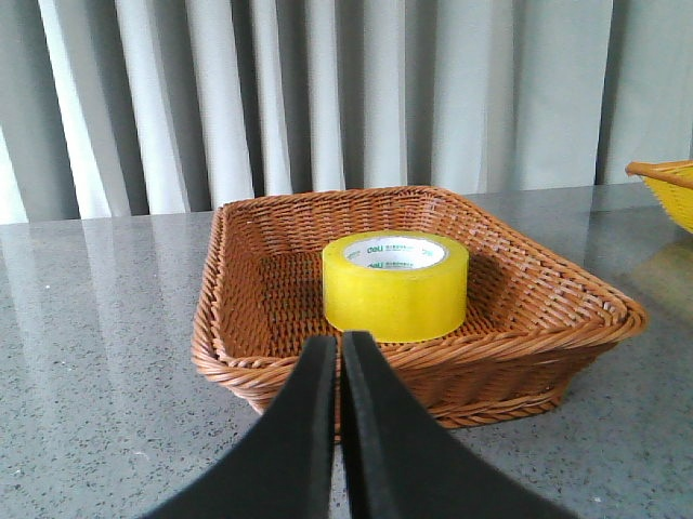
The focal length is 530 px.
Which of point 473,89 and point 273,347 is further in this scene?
point 473,89

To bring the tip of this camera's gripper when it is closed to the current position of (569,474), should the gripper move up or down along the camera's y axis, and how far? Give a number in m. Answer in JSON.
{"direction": "down", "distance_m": 0.083}

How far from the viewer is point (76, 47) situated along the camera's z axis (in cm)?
66.2

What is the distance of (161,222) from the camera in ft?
2.278

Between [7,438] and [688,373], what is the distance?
41.0 cm

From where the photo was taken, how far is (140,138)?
718 millimetres

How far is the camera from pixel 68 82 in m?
0.671

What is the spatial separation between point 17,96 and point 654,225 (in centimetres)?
79.3

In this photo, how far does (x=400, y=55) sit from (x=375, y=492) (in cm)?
70.4

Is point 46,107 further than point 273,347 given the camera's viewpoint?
Yes

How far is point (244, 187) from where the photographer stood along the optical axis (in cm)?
75.5

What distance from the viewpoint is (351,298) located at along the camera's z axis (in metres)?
0.366

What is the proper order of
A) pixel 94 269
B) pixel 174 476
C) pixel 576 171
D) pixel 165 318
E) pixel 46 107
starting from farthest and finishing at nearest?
pixel 576 171, pixel 46 107, pixel 94 269, pixel 165 318, pixel 174 476

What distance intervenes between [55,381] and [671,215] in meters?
0.591

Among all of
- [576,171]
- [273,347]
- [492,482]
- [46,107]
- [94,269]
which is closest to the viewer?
[492,482]

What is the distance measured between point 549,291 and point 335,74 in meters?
0.468

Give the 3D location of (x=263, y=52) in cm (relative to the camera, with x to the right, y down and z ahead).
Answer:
(-10.8, -24.3, 70.1)

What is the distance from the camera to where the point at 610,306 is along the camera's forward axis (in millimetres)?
299

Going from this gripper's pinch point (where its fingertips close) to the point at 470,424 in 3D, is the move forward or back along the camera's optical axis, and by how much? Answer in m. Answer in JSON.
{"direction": "forward", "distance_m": 0.180}

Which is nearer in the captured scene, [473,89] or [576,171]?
[473,89]

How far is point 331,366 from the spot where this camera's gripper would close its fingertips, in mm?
22

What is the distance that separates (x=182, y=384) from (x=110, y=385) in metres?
0.046

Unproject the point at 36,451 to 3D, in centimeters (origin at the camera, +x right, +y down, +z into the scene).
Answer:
(-16.8, 11.6, 29.1)

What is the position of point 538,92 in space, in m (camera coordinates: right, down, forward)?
(0.265, -0.201, 0.740)

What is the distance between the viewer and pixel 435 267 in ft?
1.192

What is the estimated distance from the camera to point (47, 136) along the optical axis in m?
0.719

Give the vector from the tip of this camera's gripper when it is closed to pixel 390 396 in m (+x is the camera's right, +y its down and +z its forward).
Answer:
(0.007, -0.008, -0.031)
